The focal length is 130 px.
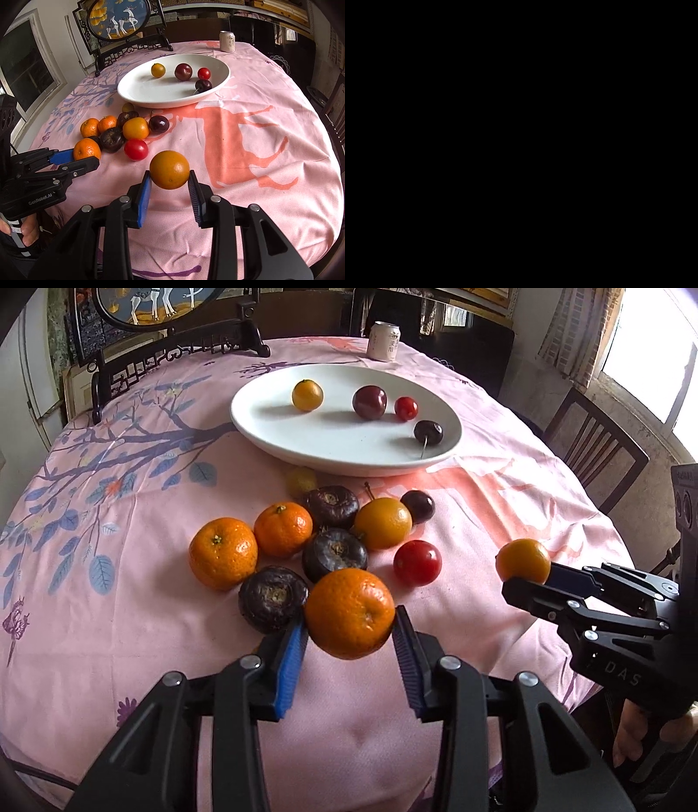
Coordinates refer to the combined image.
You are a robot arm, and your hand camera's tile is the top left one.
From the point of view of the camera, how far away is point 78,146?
143 mm

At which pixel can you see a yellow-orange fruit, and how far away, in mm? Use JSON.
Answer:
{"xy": [169, 169], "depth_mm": 105}

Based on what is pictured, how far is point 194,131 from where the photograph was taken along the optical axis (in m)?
0.19

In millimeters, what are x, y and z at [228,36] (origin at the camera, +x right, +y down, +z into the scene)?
(220, -397, 351)

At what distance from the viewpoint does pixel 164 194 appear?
0.464ft

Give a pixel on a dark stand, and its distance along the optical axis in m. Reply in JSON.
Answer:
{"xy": [133, 47], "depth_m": 0.518}

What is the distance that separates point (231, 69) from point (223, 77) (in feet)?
0.37

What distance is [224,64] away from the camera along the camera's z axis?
0.818 ft

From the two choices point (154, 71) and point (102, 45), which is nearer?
point (154, 71)

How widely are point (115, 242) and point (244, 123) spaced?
0.21 metres

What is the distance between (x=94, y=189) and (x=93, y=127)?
0.11 metres

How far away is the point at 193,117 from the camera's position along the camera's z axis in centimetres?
20.8

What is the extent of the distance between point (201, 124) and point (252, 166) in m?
0.10

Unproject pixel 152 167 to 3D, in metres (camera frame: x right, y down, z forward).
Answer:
(-0.015, 0.024, 0.112)

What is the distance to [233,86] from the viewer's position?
9.50 inches

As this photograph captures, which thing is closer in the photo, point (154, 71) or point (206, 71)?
point (206, 71)

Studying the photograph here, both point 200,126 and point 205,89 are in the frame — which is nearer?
point 200,126

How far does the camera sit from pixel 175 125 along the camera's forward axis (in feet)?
0.67

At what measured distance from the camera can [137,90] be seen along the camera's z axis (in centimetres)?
28.8
